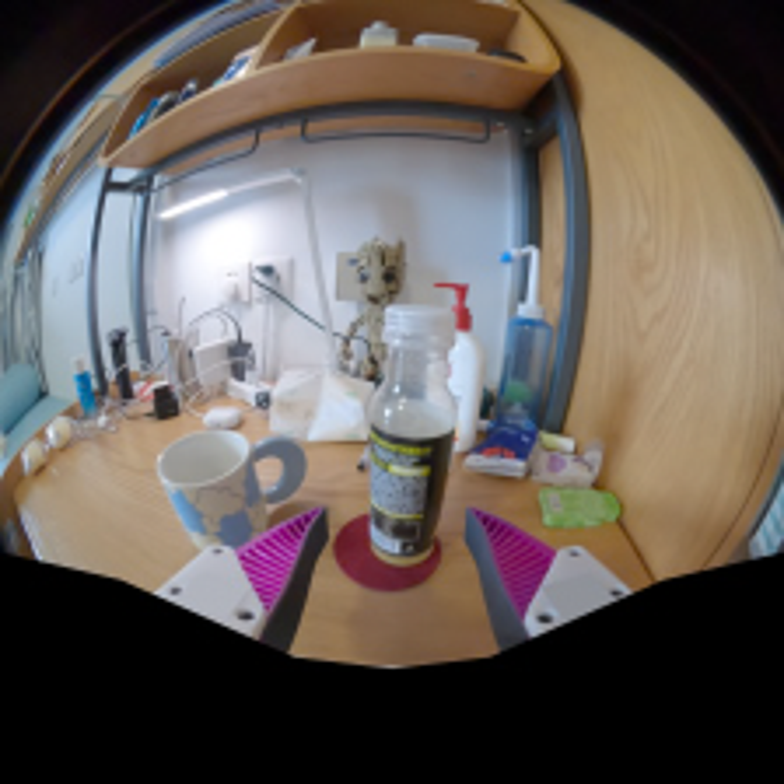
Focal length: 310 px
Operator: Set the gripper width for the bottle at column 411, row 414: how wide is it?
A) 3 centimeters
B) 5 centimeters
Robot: B
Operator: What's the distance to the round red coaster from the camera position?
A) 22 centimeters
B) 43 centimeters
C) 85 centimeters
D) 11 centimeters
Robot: A
